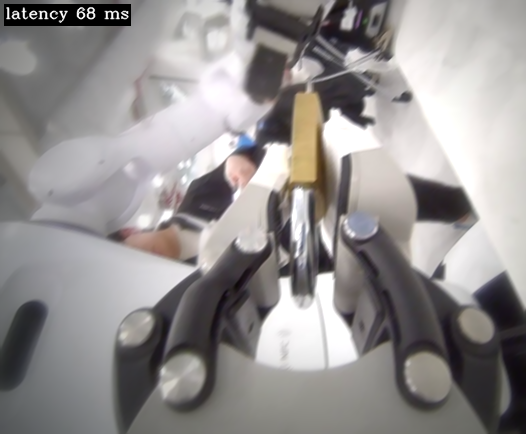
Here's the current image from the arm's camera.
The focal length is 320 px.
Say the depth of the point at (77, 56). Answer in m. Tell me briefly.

Estimated at 4.4 m.

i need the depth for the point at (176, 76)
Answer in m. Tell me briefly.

Close to 4.6 m.

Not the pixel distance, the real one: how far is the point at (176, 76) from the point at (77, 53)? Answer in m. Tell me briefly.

Straight line: 1.3 m.

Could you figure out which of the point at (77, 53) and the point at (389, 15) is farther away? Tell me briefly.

The point at (77, 53) sits farther back.

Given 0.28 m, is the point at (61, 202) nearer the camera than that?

no

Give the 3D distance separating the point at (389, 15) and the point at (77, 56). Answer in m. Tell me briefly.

I get 4.3 m.

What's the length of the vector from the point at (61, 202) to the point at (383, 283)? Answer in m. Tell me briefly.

Roughly 0.5 m in a straight line.

